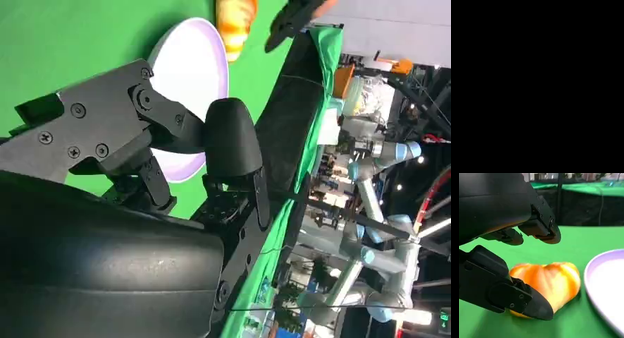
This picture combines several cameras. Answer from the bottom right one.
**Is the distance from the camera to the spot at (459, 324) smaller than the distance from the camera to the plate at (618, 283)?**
yep

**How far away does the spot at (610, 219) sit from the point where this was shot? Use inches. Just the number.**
30.6

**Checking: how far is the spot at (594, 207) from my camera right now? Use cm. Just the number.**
75.6

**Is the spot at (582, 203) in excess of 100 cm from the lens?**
nope

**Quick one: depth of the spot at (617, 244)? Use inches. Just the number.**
12.9

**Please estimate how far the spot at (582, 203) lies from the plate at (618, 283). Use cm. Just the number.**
65.3

